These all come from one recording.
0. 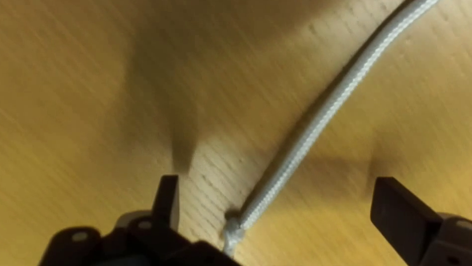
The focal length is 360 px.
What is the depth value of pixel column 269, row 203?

approx. 0.185 meters

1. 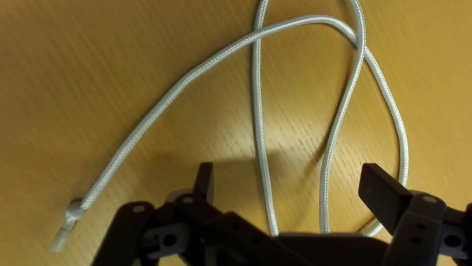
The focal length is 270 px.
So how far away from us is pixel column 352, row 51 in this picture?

approx. 0.231 meters

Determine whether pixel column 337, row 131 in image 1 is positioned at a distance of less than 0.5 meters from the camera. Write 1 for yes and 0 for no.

1

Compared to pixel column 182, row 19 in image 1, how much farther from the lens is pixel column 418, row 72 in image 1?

approx. 0.053 meters

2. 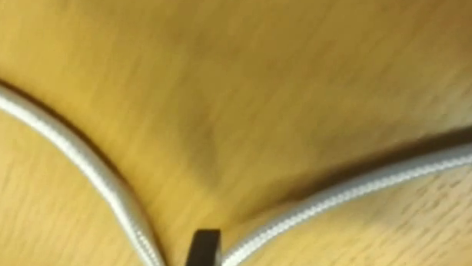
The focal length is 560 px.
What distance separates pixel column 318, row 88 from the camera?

approx. 0.152 meters

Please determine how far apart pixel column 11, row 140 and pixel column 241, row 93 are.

approx. 0.085 meters

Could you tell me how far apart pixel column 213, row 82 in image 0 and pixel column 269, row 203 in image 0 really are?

approx. 0.068 meters

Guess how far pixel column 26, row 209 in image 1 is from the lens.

approx. 0.175 meters

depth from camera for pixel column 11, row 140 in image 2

approx. 0.193 meters

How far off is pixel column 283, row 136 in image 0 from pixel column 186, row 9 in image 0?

approx. 0.071 meters

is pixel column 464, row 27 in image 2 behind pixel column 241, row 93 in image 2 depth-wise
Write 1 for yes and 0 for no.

0

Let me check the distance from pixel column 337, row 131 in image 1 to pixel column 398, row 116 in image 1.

approx. 0.062 meters

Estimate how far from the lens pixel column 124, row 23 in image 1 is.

approx. 0.186 meters

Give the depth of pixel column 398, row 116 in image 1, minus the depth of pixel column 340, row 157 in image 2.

0.077 meters

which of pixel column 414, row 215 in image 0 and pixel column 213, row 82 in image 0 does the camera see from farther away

pixel column 213, row 82 in image 0

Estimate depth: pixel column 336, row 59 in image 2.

approx. 0.146 meters

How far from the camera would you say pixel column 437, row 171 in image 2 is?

approx. 0.154 meters

